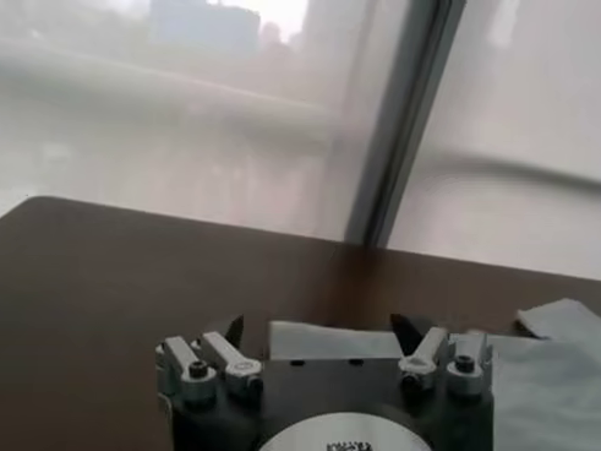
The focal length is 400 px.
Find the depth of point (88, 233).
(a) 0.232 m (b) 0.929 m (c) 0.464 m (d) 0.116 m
c
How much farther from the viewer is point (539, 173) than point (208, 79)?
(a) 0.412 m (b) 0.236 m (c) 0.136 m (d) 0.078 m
c
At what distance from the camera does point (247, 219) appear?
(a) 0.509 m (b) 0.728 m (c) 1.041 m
b
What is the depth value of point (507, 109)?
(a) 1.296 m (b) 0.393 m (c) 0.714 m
c
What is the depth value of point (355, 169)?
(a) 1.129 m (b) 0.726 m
b
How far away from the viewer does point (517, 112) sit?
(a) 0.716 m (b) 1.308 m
a
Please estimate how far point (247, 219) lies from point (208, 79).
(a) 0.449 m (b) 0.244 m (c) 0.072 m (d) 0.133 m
b
